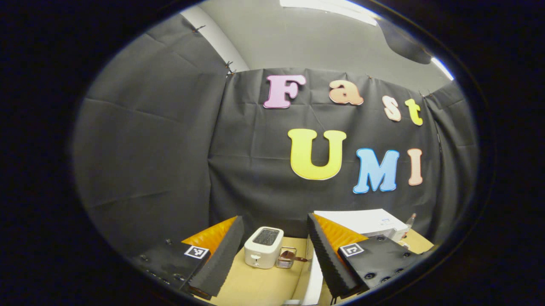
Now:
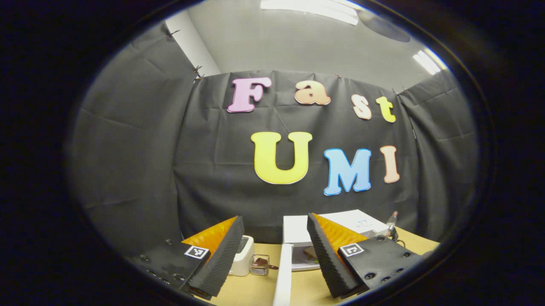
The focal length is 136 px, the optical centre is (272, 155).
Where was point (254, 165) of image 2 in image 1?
[290, 160]
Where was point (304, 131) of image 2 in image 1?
[339, 130]
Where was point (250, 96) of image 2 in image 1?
[286, 93]
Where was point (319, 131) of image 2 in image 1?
[352, 130]
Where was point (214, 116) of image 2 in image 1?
[250, 111]
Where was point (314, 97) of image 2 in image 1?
[348, 96]
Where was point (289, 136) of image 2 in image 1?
[325, 134]
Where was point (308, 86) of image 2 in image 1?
[341, 85]
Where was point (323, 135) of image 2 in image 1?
[356, 134]
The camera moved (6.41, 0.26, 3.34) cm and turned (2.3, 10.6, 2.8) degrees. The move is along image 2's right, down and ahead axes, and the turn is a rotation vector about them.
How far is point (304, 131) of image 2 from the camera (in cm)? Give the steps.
In image 1: (339, 130)
Lens distortion: too large to triangulate
Depth by eye: about 81.2 cm
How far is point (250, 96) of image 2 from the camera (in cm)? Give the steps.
In image 1: (286, 93)
Lens distortion: too large to triangulate
Depth by eye: about 88.8 cm
